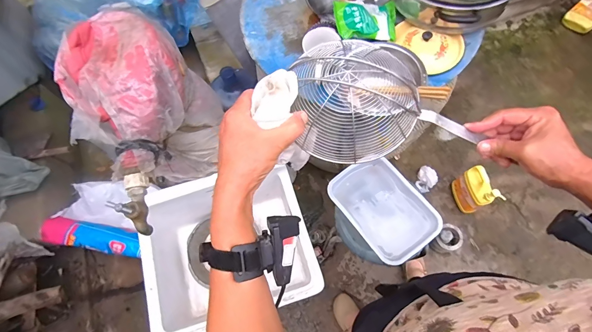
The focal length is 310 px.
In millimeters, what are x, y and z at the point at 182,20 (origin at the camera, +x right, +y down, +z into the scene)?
(-561, -721, 1518)

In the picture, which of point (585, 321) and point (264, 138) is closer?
point (585, 321)

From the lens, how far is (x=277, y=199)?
114.5 cm

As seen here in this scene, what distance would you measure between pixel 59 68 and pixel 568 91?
1932 millimetres

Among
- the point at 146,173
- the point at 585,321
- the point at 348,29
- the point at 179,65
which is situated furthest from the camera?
the point at 348,29

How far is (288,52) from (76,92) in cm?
49.6

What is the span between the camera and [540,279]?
4.097 feet

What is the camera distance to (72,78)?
554mm

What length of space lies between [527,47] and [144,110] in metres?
1.797

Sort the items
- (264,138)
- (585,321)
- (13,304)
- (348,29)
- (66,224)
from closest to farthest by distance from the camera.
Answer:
(585,321), (264,138), (348,29), (13,304), (66,224)

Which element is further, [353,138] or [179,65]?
[179,65]

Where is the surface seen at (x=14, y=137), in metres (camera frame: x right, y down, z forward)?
(-1.209, -0.124, 1.321)

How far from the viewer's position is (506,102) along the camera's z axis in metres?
1.466

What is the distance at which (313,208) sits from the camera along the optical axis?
4.536 ft

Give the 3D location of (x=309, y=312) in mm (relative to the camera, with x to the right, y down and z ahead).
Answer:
(55, 593, 1241)

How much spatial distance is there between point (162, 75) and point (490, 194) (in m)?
1.142

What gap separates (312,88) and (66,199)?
4.778 ft

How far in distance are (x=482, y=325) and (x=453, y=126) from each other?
0.779 ft

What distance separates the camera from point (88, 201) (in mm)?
1260

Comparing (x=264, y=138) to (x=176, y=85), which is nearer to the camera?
(x=264, y=138)

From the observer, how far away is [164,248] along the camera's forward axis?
3.066 ft

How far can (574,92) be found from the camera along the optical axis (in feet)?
4.712

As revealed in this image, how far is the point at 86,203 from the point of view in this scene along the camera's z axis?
4.286 ft
